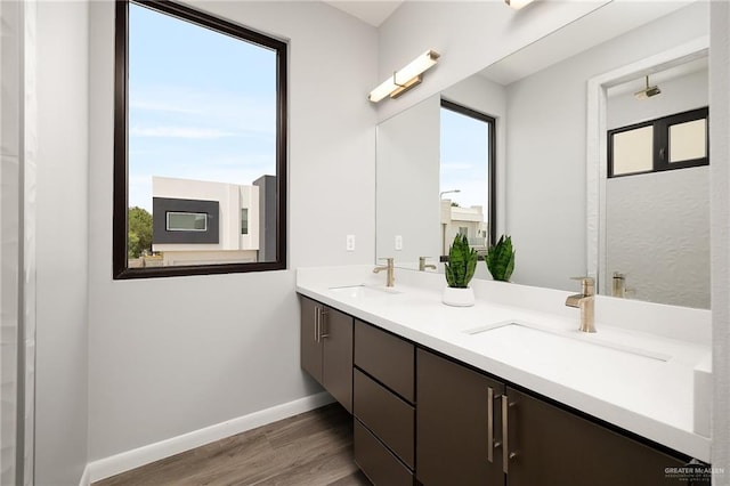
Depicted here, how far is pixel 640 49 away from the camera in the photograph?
1054mm

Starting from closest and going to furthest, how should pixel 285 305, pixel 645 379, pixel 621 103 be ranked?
pixel 645 379, pixel 621 103, pixel 285 305

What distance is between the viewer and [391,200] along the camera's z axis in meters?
2.21

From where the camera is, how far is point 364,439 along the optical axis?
4.51 feet

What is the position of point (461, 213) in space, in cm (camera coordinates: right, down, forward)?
(52, -16, 172)

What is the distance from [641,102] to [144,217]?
2.10 meters

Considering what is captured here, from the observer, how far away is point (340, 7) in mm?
2090

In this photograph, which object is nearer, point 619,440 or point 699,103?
point 619,440

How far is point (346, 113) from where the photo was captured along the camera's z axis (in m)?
2.16

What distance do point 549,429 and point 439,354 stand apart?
0.34 metres

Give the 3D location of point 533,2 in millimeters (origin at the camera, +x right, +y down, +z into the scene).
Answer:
(697, -995, 1336)

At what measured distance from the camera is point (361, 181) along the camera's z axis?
7.32 ft

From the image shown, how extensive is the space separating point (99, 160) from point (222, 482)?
60.6 inches

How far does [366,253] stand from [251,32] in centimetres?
151

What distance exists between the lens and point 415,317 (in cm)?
122

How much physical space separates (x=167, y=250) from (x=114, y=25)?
1064 millimetres

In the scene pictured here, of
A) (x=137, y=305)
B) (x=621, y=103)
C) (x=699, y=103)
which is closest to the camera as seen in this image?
(x=699, y=103)

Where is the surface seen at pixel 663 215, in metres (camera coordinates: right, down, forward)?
(0.93, -0.09, 1.00)

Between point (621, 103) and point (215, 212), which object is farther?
point (215, 212)

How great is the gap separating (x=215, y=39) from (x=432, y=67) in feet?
4.09

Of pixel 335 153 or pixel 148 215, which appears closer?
pixel 148 215

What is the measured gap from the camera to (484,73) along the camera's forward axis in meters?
1.55

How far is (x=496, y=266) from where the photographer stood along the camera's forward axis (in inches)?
59.6
